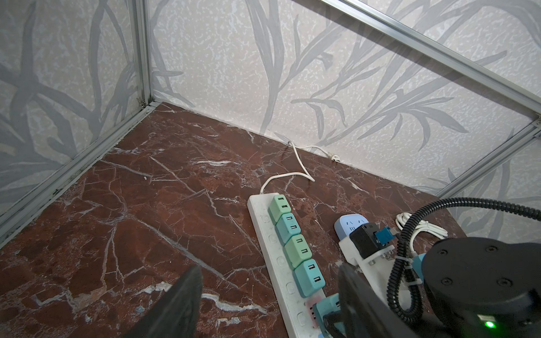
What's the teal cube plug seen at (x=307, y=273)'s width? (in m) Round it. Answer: 0.04
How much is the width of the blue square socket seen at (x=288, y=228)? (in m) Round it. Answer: 0.04
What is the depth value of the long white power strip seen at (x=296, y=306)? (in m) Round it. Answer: 0.30
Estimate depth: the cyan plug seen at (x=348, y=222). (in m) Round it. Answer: 0.47
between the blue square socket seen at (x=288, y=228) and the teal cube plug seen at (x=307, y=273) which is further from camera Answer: blue square socket
